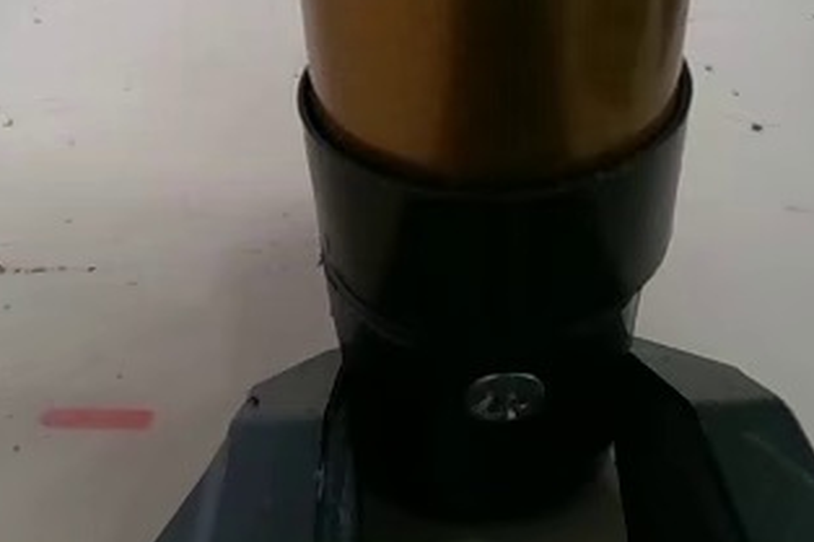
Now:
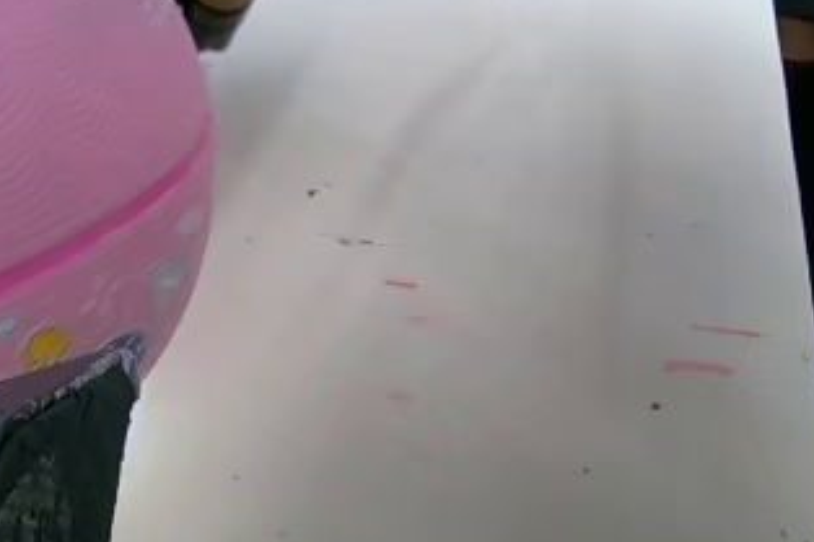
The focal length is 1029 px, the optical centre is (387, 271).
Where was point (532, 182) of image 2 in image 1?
out of view
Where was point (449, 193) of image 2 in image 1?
out of view
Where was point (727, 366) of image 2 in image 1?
out of view
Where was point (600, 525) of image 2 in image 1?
out of view
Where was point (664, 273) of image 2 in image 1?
[802, 152]
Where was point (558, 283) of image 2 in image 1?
hidden
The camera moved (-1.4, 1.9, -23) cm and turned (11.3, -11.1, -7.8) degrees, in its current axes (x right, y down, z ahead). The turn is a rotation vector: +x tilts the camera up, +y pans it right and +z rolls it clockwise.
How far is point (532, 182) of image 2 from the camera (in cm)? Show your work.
Match in image 1: out of view, so can't triangulate
Depth by eye ~ 40.3 cm
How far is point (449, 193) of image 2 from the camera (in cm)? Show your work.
Match in image 1: out of view, so can't triangulate
Depth by eye ~ 39.7 cm
